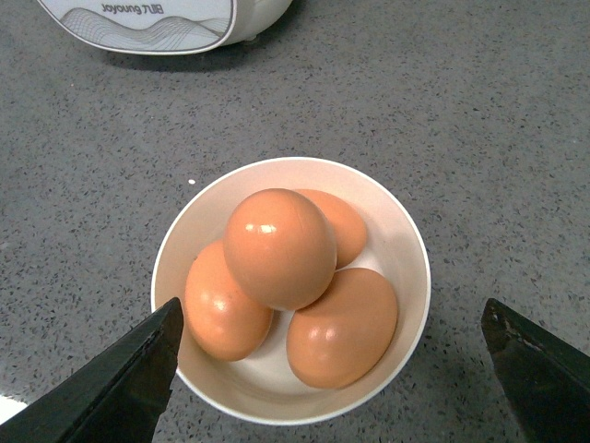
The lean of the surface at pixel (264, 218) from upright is 77°.
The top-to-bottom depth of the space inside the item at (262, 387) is 3.8 centimetres.
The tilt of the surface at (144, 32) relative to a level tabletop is 89°.
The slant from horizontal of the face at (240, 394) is 71°.
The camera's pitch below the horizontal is 60°.
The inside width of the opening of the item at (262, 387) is 11.2 centimetres.
